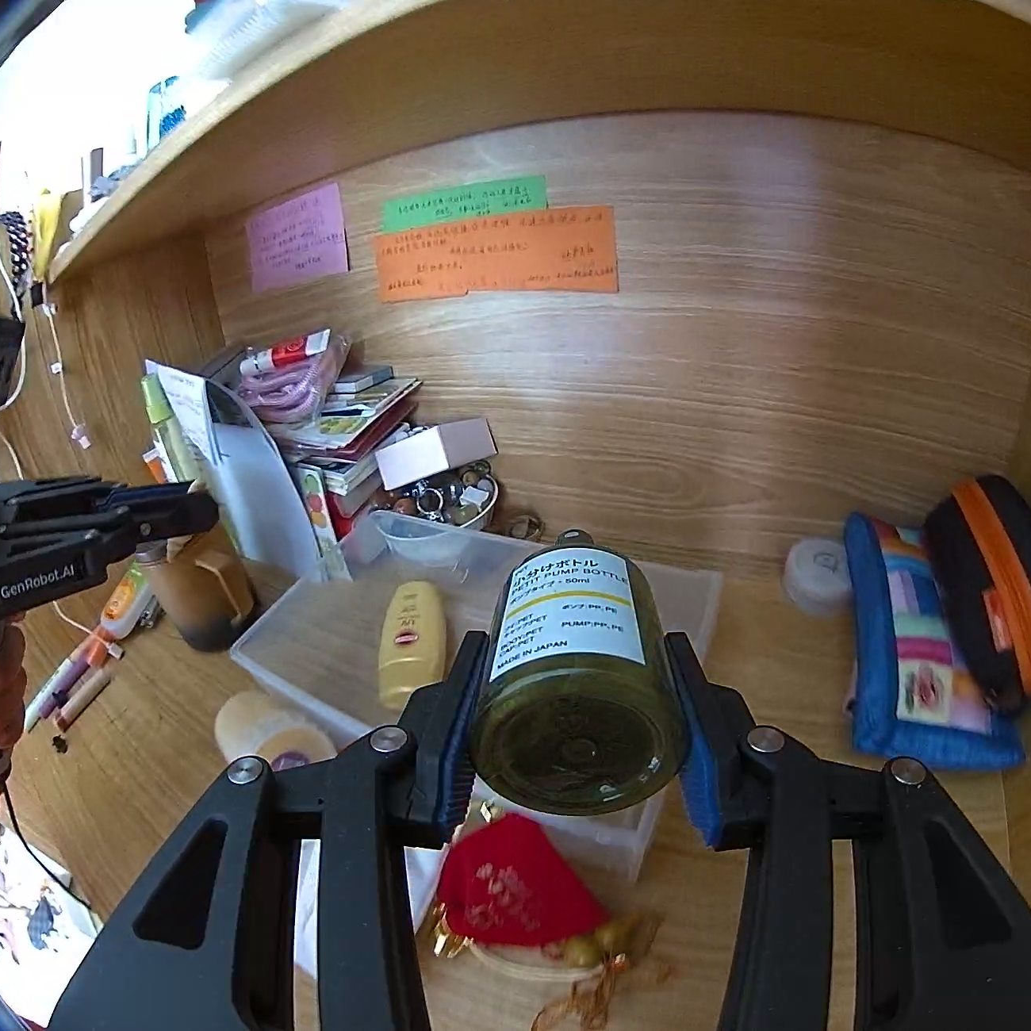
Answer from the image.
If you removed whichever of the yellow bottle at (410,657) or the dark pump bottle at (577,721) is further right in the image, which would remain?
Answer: the yellow bottle
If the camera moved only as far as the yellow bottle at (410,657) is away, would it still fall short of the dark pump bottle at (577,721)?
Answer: no
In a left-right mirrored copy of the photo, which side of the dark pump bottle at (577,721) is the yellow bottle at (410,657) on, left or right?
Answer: right
